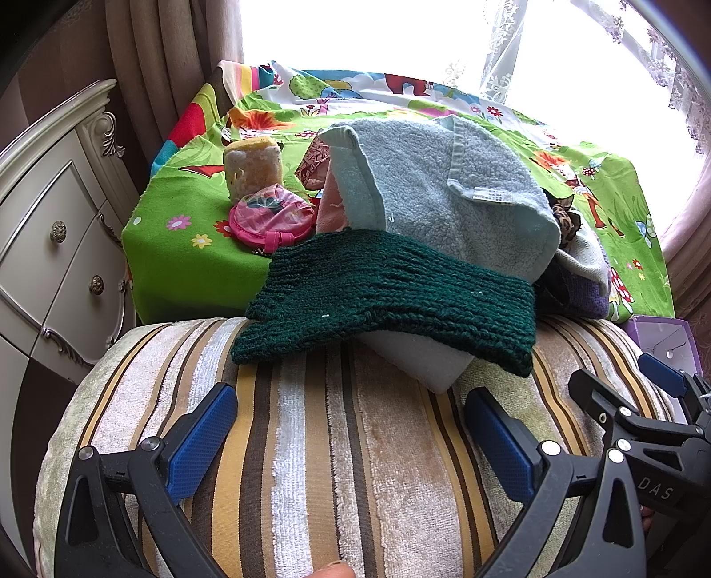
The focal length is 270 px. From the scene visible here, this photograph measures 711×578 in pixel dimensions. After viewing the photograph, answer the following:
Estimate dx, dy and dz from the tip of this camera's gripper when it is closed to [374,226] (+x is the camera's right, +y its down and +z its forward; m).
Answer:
(0.014, -0.082, 0.023)

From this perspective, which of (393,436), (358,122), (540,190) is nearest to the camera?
(393,436)

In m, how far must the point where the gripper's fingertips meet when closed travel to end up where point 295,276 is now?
0.063

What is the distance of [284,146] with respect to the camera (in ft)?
1.106

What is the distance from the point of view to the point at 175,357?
125mm

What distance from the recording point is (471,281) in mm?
111

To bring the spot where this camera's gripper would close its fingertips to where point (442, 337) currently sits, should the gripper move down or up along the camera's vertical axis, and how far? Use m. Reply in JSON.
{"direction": "up", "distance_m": 0.024}

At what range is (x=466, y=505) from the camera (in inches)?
2.68

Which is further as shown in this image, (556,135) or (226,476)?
(556,135)

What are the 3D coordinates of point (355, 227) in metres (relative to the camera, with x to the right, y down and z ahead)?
(0.003, -0.047, 0.158)

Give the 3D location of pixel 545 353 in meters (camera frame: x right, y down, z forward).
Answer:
(0.114, 0.027, 0.129)

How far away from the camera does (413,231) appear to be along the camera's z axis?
0.155 m

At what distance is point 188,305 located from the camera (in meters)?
0.211

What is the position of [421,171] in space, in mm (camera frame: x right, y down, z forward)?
(46, -88, 158)

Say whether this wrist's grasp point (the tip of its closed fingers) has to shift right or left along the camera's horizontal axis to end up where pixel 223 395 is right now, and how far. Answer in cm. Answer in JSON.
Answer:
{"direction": "left", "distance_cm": 4.9}

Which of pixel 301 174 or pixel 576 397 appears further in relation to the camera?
pixel 301 174

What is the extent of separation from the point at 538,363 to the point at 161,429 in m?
0.192

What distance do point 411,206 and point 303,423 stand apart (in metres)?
0.132

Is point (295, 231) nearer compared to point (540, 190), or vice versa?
point (540, 190)

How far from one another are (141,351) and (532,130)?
0.866m

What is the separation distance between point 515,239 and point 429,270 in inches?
3.14

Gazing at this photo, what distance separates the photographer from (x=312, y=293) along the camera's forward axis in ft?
0.434

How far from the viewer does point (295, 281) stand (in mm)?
148

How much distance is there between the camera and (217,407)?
0.292 ft

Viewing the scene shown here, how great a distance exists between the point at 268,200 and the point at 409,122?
0.133 m

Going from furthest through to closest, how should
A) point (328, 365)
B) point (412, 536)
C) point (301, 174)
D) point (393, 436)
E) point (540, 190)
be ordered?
1. point (301, 174)
2. point (540, 190)
3. point (328, 365)
4. point (393, 436)
5. point (412, 536)

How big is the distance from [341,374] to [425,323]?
0.142ft
